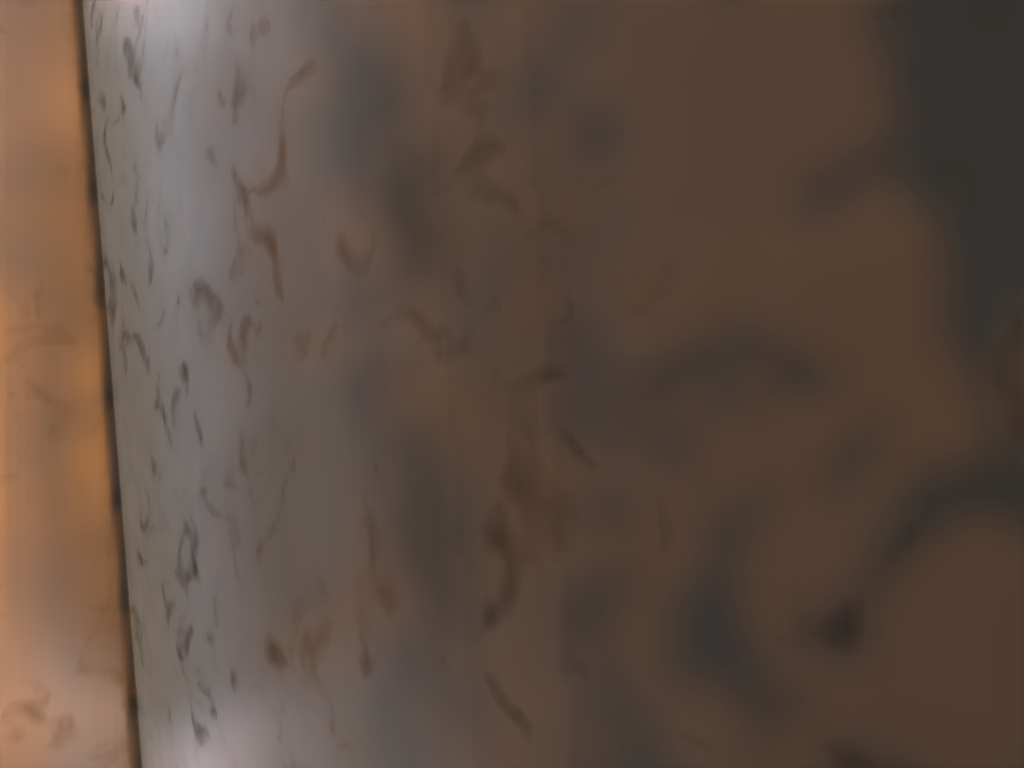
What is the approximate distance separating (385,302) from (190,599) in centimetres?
19.6

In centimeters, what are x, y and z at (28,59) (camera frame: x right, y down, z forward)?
(-24.6, -16.5, 33.5)

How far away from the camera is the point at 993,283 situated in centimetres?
8.4

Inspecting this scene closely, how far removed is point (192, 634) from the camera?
0.956 feet

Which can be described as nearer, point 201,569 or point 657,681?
point 657,681

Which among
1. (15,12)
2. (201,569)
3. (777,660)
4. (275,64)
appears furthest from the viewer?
(15,12)

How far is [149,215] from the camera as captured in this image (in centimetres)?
29.8

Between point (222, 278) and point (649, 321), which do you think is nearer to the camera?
point (649, 321)

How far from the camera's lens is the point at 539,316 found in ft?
0.45

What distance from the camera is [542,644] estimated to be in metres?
0.14

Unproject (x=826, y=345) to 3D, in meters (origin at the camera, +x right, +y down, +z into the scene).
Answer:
(0.047, -0.006, 0.098)

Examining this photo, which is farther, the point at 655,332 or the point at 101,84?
the point at 101,84

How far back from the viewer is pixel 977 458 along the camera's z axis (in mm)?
86

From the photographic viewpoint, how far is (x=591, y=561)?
0.13 meters

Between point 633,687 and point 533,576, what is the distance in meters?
0.03

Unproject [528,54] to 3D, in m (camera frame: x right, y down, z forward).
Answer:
(0.003, -0.068, 0.136)

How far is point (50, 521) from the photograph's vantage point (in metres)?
0.34

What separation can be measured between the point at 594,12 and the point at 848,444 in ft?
0.29

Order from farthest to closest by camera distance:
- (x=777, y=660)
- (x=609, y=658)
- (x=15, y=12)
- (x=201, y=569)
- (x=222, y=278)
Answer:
(x=15, y=12) → (x=201, y=569) → (x=222, y=278) → (x=609, y=658) → (x=777, y=660)

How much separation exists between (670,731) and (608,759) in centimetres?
1.8

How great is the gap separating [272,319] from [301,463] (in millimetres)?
50

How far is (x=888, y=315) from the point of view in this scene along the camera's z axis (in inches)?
3.64

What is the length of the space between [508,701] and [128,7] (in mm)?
335
